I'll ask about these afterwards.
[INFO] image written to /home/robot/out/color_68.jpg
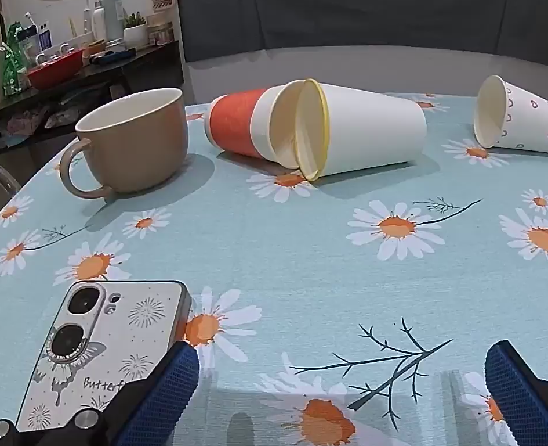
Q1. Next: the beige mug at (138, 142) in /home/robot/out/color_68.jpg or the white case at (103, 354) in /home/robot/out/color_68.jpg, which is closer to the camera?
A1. That's the white case.

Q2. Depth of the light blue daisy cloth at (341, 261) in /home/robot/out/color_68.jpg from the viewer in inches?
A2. Maybe 7.7 inches.

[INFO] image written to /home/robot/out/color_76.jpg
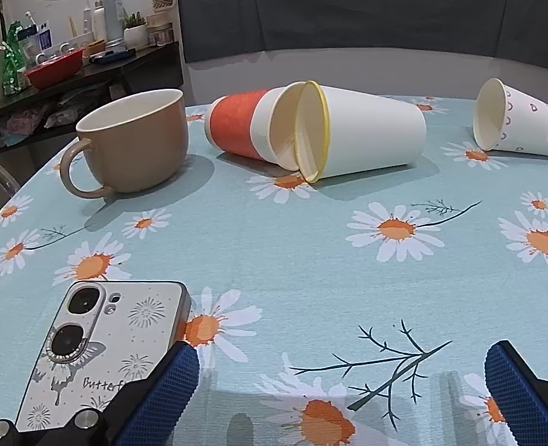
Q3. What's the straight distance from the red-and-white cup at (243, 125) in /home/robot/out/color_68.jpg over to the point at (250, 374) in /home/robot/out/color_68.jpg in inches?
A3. 7.8 inches

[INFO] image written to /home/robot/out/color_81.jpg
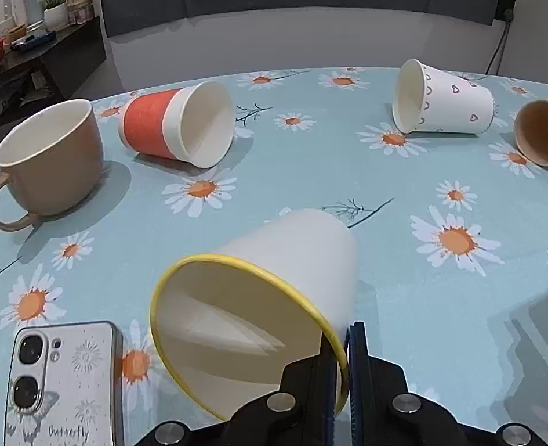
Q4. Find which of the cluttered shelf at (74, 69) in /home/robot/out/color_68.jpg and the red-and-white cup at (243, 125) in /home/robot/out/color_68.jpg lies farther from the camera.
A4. The cluttered shelf lies farther out.

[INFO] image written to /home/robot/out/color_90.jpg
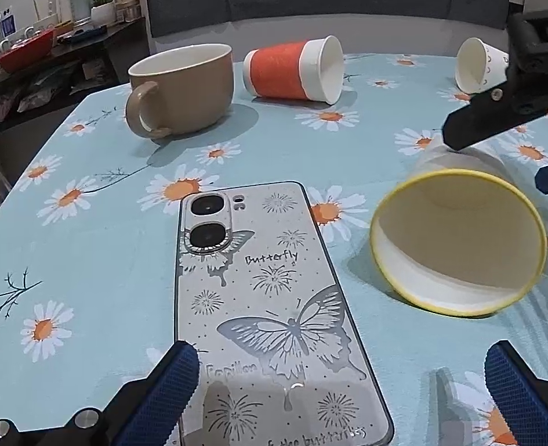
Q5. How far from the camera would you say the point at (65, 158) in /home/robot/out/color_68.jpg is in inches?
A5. Around 9.3 inches.

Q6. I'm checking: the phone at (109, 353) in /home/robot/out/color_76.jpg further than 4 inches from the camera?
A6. yes

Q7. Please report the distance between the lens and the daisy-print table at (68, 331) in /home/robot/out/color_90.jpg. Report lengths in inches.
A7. Depth: 6.4 inches.

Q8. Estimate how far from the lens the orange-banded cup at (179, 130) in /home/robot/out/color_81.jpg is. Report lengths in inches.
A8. Somewhere near 10.0 inches.

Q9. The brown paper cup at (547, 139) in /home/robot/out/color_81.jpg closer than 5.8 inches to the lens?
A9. no

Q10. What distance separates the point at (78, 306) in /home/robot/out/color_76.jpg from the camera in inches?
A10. The depth is 6.7 inches.

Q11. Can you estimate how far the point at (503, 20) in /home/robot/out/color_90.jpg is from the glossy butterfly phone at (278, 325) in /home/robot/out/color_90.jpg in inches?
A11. Just about 52.4 inches.

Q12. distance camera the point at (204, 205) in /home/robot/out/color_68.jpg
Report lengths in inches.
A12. It's 10.3 inches away.

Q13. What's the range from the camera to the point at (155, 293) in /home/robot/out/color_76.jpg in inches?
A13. 6.9 inches from the camera.

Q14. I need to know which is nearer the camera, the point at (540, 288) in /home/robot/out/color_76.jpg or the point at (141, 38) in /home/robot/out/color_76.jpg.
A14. The closer one is the point at (540, 288) in /home/robot/out/color_76.jpg.

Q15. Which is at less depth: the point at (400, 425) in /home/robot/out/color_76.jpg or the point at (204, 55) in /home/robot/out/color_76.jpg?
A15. The point at (400, 425) in /home/robot/out/color_76.jpg is closer.

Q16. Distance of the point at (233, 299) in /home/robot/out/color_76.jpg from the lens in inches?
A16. Depth: 7.2 inches.

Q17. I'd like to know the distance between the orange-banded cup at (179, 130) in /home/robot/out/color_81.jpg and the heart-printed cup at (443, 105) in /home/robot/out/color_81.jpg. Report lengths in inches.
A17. Close to 9.0 inches.

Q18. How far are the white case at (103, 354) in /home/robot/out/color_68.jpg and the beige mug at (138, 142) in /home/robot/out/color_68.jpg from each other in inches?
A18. My estimate is 6.5 inches.

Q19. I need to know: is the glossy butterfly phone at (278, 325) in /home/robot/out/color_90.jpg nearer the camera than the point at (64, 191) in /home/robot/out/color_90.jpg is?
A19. yes

